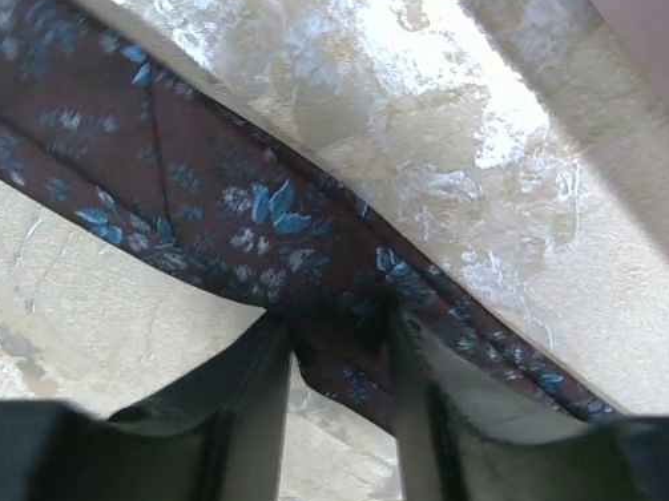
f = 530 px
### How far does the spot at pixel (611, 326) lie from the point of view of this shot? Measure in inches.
That's 6.3 inches.

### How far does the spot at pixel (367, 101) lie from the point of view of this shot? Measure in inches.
That's 4.9 inches.

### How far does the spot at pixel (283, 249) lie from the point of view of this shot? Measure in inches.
That's 5.3 inches.

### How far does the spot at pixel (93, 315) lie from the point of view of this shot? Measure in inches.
That's 5.9 inches.

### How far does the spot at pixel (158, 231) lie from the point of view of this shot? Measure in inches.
That's 5.1 inches.

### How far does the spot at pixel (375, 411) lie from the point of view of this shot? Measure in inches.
That's 6.6 inches.

